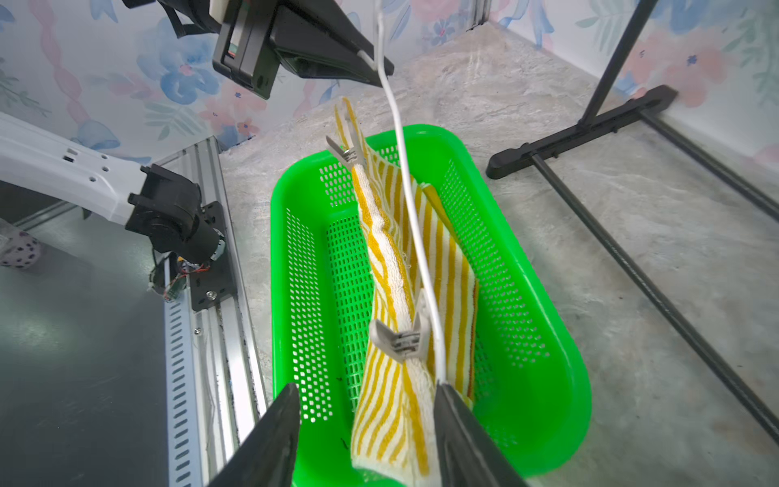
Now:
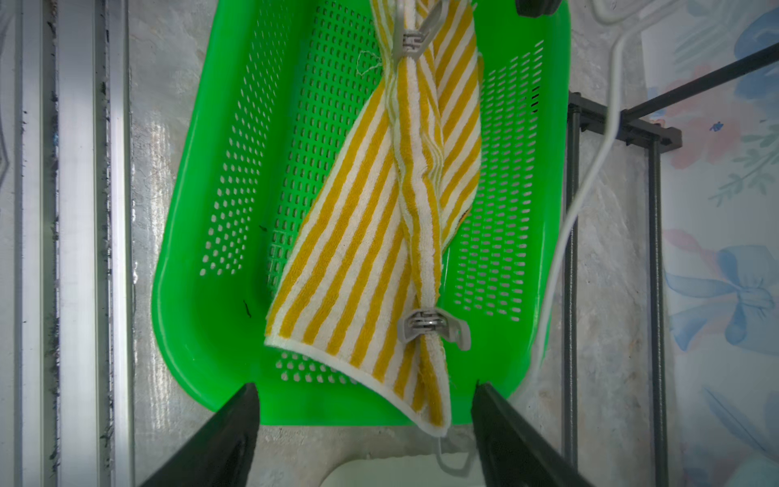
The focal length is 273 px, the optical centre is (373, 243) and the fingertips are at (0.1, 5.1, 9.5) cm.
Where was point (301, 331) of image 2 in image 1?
[366, 446]
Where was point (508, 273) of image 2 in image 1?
[523, 318]
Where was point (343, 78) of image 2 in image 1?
[358, 255]
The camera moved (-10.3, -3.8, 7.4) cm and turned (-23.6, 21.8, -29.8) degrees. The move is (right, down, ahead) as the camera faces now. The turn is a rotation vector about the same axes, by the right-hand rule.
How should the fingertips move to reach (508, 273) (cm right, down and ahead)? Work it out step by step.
In image 1: (523, 318)
Lens distortion: small
Without the rotation = (523, 318) rotated by (23.6, -21.8, 29.8) degrees = (384, 235)
Parallax in x = 384 − 508 = -124 px
Pixels from centre = 384 − 373 = 11 px
Depth = (focal length × move right − pixels from centre × move ahead) ÷ parallax = (273 × (-10.3) − 11 × 7.4) ÷ (-124) = (-2811.9 − 81.4) ÷ (-124) = -2893.3 ÷ (-124) = 23.3 cm
Right of the camera ≈ 11.6 cm
Down from the camera ≈ 2.3 cm
Offset = (right, down, depth) − fingertips = (11.6, 2.3, 23.3) − (0.1, 5.1, 9.5) = (11.5, -2.8, 13.8) cm
Between the fingers? no
